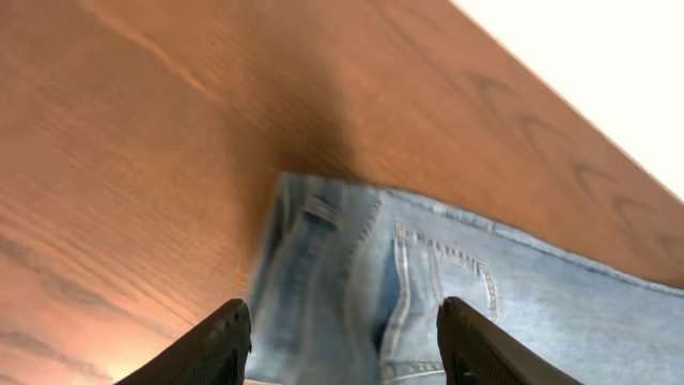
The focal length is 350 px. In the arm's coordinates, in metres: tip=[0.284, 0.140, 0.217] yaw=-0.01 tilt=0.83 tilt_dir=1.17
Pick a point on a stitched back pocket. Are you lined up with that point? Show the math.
Stitched back pocket: pixel (444, 282)
Spot straight below the gripper: (241, 304)
Error right in the picture ~ 0.210 m
Error up in the picture ~ 0.022 m
Picture right, in the arm's axes = (cos(yaw), sin(yaw)) = (cos(-0.01), sin(-0.01)) = (1.000, -0.010)
Picture up, in the arm's axes = (-sin(yaw), cos(yaw)) = (0.010, 1.000)
Move = error right * picture right + error up * picture up = 0.210 * (1.000, -0.010) + 0.022 * (0.010, 1.000) = (0.210, 0.020) m
Target = tip + move = (0.284, 0.140) + (0.210, 0.020) = (0.494, 0.160) m
Length of the move = sqrt(0.210**2 + 0.020**2) = 0.211 m
Lined up (within 0.02 m)? 0.211 >= 0.02, so no
